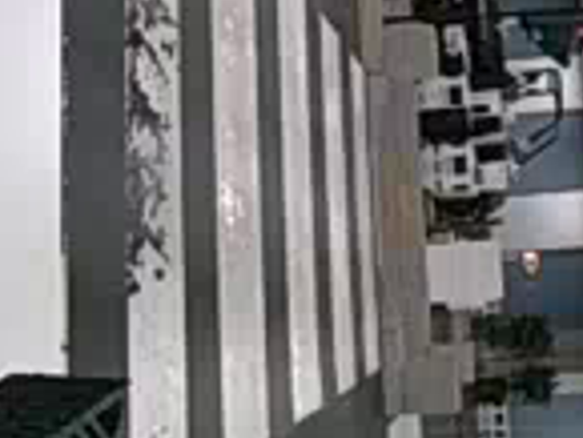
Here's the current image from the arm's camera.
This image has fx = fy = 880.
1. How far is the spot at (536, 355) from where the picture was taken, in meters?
The spot at (536, 355) sits about 14.490 m away.
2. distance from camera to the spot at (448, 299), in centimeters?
880.7 cm.
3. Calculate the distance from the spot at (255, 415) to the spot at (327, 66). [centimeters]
My estimate is 244.8 cm.
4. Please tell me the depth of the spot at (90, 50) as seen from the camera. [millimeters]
Estimated at 2397 mm.
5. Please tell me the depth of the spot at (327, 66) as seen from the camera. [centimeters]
That's 530.8 cm.
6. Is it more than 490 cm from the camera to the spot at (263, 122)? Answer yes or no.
No
